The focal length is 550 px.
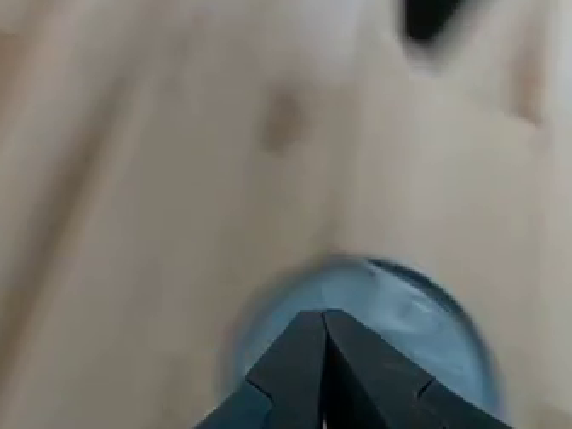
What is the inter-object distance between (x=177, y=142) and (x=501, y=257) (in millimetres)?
141

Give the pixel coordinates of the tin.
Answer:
(423,326)

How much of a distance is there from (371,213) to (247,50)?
0.311 ft

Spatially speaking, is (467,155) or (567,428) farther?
(467,155)

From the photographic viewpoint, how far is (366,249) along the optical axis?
0.723ft

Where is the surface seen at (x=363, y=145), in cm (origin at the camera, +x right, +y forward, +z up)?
(3.3, 24.1, 3.0)

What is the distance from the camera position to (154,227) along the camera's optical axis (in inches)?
8.37

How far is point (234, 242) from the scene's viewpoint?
214mm

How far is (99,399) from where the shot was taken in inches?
7.24

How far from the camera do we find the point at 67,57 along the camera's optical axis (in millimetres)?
240

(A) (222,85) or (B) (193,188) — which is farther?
(A) (222,85)

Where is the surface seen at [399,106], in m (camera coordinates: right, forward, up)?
(0.051, 0.252, 0.048)

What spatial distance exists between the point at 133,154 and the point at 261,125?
0.055 m

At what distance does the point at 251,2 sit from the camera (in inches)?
10.50

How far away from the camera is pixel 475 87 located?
263 mm

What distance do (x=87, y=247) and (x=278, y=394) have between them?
156 millimetres

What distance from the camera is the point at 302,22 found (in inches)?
10.45

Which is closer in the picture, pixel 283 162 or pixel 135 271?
pixel 135 271
